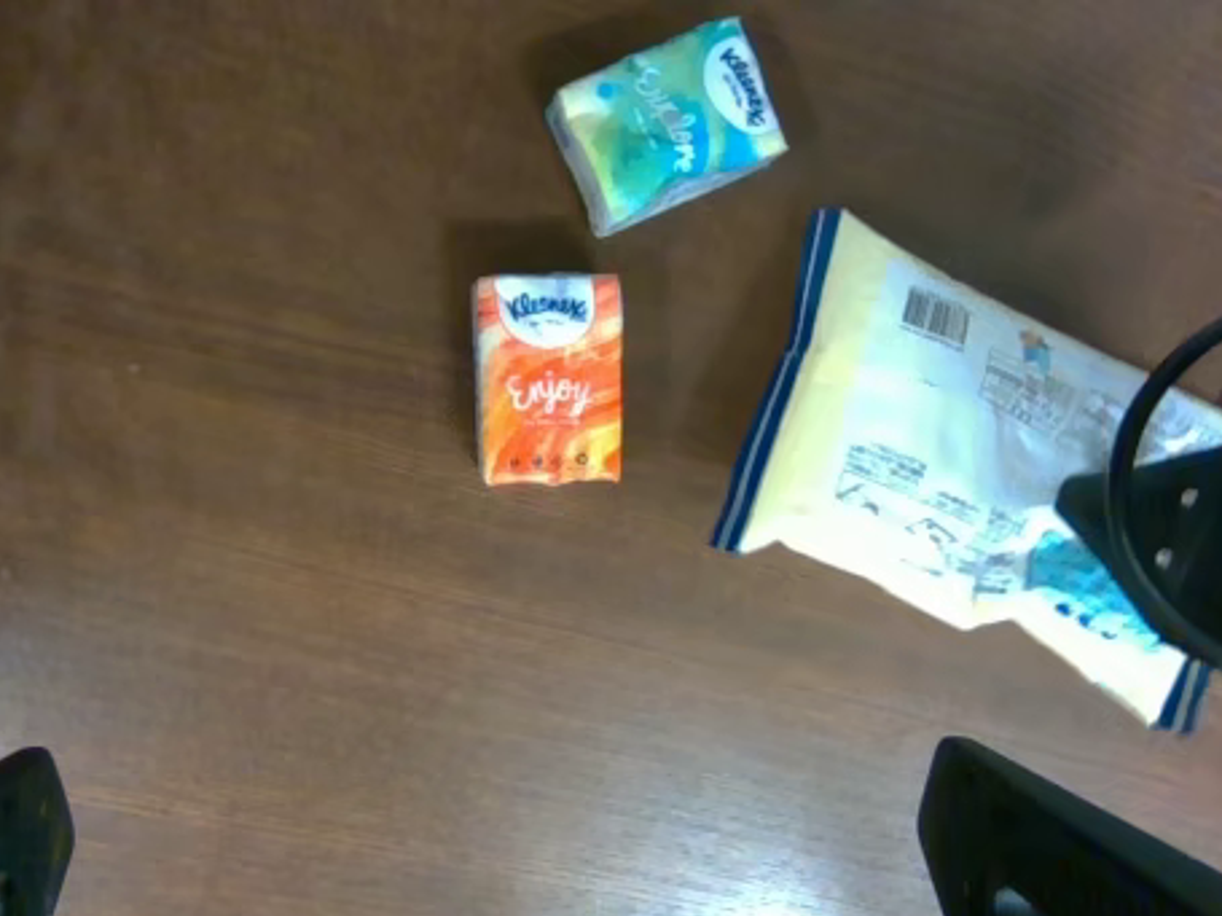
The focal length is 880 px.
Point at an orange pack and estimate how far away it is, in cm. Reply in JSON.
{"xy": [549, 321], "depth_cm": 30.8}
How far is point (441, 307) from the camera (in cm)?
33.3
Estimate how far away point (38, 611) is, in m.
0.325
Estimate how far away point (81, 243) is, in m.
0.317
